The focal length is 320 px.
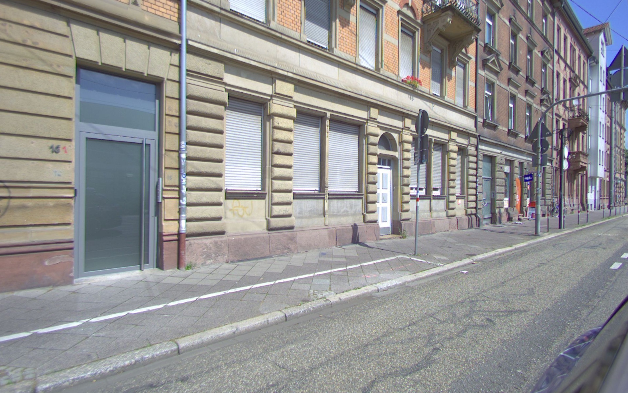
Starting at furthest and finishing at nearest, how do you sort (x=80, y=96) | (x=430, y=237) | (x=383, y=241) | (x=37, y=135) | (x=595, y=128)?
1. (x=595, y=128)
2. (x=430, y=237)
3. (x=383, y=241)
4. (x=80, y=96)
5. (x=37, y=135)

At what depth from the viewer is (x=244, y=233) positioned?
6.98 meters

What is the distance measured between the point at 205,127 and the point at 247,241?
2396mm

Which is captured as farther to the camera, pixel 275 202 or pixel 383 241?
pixel 383 241

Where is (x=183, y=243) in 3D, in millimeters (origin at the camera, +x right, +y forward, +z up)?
(-2310, 5939, -897)

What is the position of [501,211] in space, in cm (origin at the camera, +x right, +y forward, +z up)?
(979, 1654, -92)

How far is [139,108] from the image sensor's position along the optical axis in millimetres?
5871

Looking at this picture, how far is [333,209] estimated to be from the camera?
29.1 feet

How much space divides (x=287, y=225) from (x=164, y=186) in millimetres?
2883

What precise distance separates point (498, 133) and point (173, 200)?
1604 centimetres

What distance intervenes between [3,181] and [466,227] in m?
14.4

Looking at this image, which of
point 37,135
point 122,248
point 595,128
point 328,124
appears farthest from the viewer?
point 595,128

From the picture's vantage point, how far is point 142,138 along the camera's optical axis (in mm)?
5861

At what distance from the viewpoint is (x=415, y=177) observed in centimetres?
1184

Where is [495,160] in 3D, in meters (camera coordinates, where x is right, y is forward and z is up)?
(9.39, 16.40, 1.54)

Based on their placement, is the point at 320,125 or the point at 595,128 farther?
the point at 595,128

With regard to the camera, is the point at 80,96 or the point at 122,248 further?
the point at 122,248

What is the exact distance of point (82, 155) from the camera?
5.29 m

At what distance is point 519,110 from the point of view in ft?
59.7

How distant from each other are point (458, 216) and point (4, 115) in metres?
13.9

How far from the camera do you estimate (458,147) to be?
43.7ft

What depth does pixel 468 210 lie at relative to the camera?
46.4 ft

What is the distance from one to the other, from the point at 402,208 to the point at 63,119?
9205 mm
